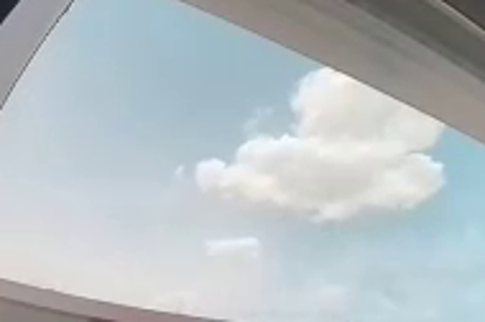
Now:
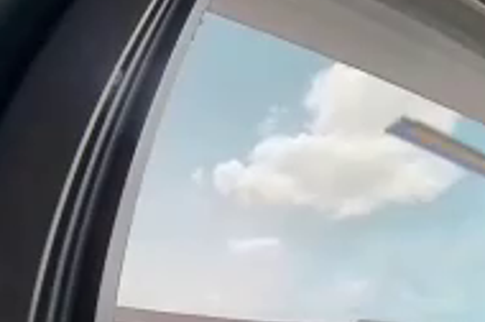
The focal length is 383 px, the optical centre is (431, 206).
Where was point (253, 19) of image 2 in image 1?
[186, 2]
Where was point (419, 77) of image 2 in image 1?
[375, 72]
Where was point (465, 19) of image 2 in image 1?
[420, 14]
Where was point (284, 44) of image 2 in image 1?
[215, 30]
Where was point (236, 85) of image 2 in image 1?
[157, 69]
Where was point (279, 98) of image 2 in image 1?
[202, 84]
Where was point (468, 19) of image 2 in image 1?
[423, 14]
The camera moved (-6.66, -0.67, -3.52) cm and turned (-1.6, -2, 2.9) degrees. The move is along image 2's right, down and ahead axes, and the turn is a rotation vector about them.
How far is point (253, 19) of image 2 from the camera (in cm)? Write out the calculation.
Same point in image 1: (186, 2)
Lens distortion: too large to triangulate
Depth ≈ 39.5 cm
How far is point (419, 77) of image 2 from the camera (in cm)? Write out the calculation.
Same point in image 1: (375, 72)
Lens distortion: too large to triangulate
Depth ≈ 52.5 cm
